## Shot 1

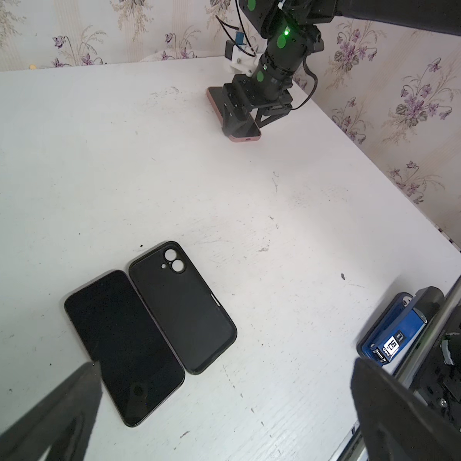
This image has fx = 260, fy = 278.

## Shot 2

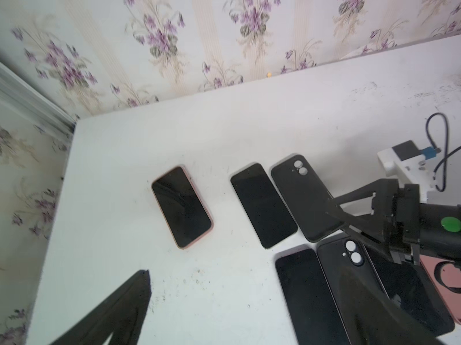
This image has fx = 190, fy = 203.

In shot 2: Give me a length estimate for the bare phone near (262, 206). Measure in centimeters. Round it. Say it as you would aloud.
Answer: Fifteen centimetres
